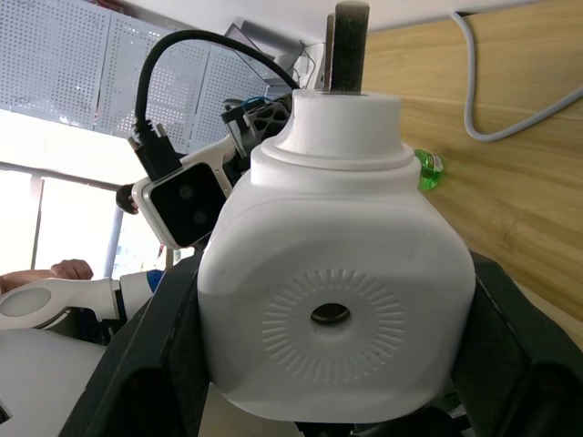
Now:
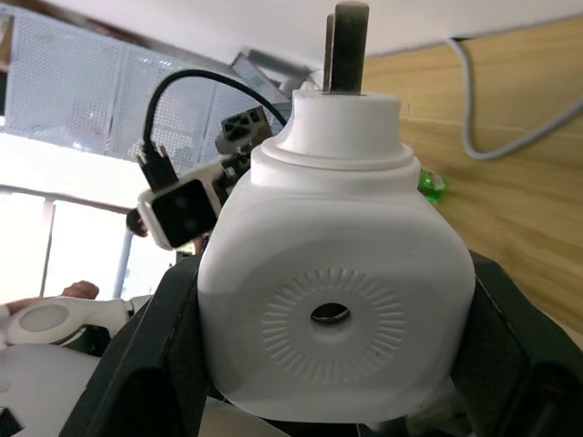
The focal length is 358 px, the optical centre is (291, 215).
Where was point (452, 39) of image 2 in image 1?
[456, 13]
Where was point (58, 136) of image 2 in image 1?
[43, 109]
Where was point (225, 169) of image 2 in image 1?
moved
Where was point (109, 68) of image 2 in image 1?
[95, 38]
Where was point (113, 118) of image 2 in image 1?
[101, 92]
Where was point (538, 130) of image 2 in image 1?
[544, 112]
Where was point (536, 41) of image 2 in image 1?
[547, 16]
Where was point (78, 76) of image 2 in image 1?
[63, 46]
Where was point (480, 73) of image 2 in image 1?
[485, 50]
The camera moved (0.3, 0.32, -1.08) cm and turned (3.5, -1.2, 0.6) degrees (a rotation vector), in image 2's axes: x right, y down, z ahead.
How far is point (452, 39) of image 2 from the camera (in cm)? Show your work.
In image 1: (456, 13)
Lens distortion: small
With the camera's turn undone = (456, 13) rotated by (-3.5, 1.2, -0.6) degrees = (458, 37)
Shift in x = 458 - 452 = 6 px, too small to triangulate
Depth ≈ 45.0 cm
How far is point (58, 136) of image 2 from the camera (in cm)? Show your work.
In image 1: (43, 109)
Lens distortion: small
With the camera's turn undone = (43, 109) rotated by (-3.5, 1.2, -0.6) degrees = (57, 136)
Shift in x = 57 - 58 = -1 px, too small to triangulate
Depth ≈ 106.8 cm
